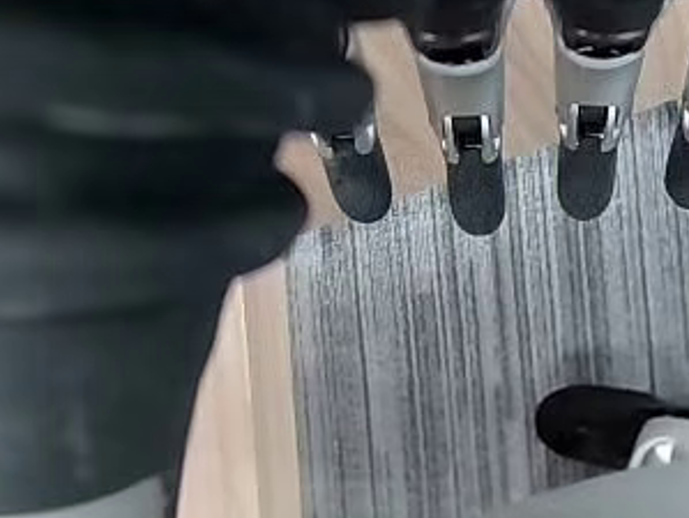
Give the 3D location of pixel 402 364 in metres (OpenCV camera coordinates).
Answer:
(0.053, 0.098, 0.664)

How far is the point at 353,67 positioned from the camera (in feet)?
0.25

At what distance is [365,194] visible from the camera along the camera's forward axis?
17.2cm

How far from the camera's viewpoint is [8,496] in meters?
0.06

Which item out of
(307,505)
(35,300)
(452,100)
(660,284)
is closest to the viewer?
(35,300)

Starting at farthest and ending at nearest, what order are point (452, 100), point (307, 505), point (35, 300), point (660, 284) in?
point (307, 505), point (660, 284), point (452, 100), point (35, 300)

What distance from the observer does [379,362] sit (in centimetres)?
67.4

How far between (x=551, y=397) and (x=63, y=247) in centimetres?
58.0

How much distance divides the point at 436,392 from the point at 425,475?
0.08 metres

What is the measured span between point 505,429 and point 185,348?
22.92 inches

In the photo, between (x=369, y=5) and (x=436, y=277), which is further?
(x=436, y=277)

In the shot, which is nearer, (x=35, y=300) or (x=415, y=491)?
(x=35, y=300)

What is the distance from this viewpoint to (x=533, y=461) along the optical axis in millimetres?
598

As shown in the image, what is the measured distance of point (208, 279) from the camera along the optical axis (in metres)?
0.07

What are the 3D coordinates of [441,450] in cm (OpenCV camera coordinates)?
(8.6, 17.2, 63.5)

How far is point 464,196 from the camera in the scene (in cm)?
18.9

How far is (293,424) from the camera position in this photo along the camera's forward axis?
0.69 meters

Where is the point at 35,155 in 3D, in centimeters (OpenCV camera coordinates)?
(-2.1, -0.7, 5.6)

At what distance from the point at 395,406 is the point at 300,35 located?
616 millimetres

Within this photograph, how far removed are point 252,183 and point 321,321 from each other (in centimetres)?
64.2

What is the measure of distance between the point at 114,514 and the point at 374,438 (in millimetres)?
614

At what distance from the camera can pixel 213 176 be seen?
63 mm
